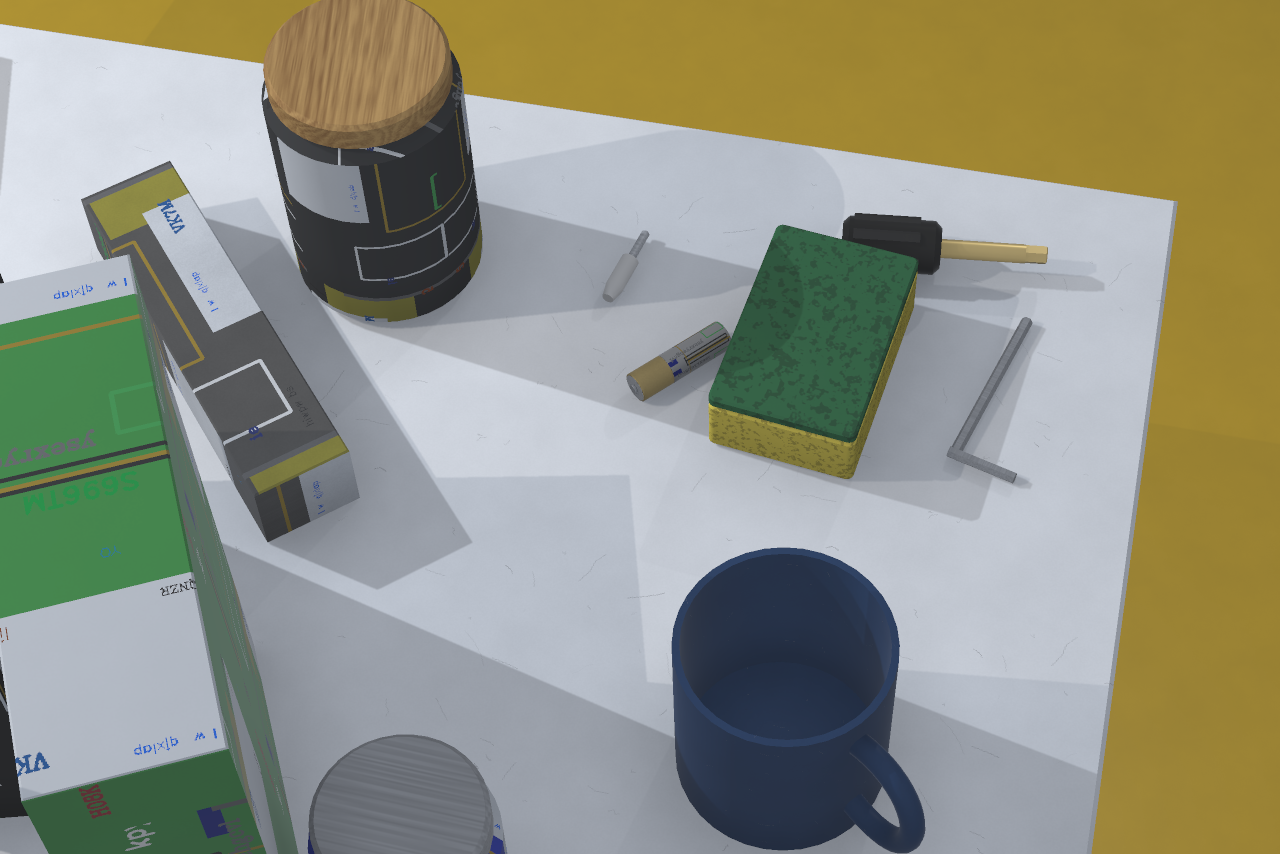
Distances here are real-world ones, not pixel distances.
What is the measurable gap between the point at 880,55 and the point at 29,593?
1.53m

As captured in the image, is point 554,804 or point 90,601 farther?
point 554,804

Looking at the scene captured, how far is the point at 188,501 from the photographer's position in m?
0.84

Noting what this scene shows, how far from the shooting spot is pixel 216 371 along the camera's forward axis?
109.9 centimetres

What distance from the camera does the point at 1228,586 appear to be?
1882mm

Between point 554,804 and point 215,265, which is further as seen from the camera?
point 215,265

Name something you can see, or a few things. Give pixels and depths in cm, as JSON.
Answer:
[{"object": "screwdriver", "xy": [931, 242], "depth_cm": 114.6}, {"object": "sponge", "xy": [813, 351], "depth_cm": 109.9}]

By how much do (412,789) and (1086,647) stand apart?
324 millimetres

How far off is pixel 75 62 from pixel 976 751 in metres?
0.58

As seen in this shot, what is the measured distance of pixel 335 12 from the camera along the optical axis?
3.557 ft

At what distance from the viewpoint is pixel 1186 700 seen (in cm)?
182.9

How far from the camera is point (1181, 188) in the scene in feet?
6.89

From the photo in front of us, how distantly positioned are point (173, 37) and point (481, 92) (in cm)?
28.8

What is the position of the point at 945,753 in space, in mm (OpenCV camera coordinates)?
(126, 135, 1027)

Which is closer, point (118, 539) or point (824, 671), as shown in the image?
point (118, 539)

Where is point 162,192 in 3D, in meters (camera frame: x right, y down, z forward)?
(-0.222, -0.109, 1.158)

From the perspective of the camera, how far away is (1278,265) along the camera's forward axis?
205.2 cm

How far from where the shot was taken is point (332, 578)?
1.08 metres
